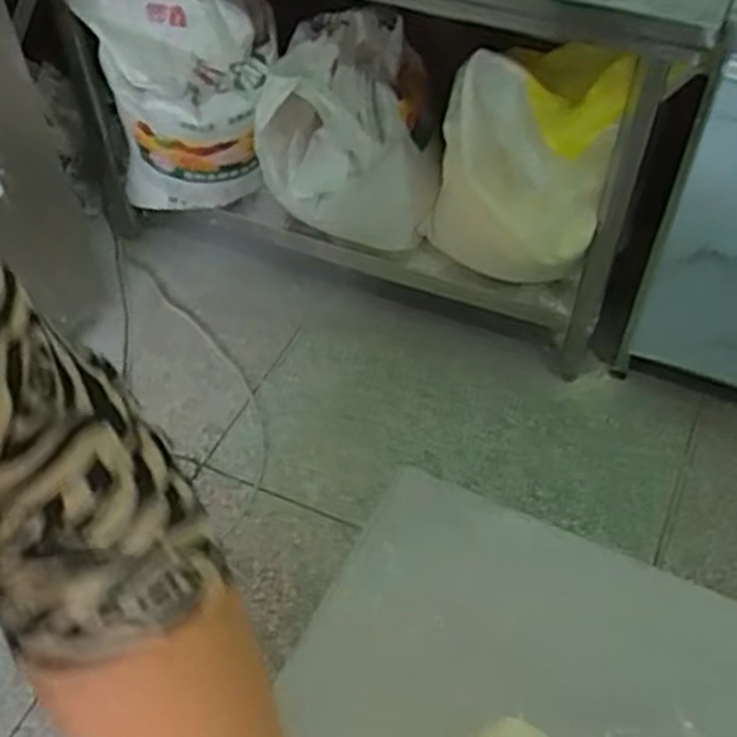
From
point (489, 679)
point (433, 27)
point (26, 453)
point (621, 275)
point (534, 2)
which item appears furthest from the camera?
point (621, 275)

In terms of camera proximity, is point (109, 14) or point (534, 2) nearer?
point (534, 2)

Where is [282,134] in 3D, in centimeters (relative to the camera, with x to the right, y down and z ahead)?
(-14.3, -38.8, 142.8)

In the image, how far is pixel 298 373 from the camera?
5.502 ft

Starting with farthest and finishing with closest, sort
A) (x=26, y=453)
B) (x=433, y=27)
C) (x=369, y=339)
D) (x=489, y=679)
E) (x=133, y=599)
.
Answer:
1. (x=369, y=339)
2. (x=433, y=27)
3. (x=489, y=679)
4. (x=133, y=599)
5. (x=26, y=453)

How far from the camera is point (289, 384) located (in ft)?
5.452

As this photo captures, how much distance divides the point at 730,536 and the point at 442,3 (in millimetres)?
958

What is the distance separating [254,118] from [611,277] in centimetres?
67.5

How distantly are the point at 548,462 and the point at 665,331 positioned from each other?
316 millimetres

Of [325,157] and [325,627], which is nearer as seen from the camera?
[325,627]

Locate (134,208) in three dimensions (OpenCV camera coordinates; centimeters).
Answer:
(-48.9, -33.5, 180.0)

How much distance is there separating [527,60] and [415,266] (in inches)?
17.19

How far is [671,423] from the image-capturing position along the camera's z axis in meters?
1.563

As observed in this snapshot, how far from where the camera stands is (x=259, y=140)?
4.721 ft

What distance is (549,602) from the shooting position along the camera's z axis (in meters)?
0.539

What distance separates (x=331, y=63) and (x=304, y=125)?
0.105 meters

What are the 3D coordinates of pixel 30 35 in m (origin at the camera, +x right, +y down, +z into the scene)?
(-0.655, -0.646, 1.674)

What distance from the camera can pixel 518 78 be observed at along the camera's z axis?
1229 millimetres

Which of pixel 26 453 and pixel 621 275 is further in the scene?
pixel 621 275

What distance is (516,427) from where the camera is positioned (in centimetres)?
156.8

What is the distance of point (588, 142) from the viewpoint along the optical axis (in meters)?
1.256

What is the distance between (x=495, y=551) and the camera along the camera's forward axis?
563 millimetres

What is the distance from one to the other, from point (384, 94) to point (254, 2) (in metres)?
0.270
